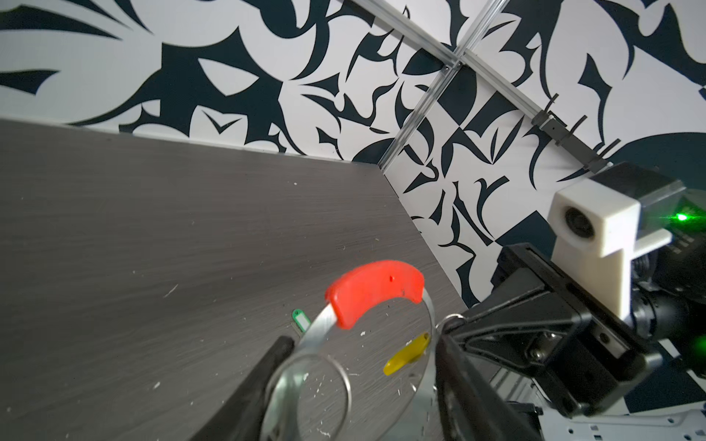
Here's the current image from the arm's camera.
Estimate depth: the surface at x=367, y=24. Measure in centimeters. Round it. Around 60 centimeters.
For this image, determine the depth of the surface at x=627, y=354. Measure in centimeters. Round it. 15 centimeters.
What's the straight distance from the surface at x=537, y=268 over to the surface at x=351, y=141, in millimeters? Estimated: 741 millimeters.
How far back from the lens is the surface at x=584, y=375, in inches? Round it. About 6 inches.
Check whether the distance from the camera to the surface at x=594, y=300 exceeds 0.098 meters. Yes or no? yes
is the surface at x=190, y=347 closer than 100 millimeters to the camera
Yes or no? no
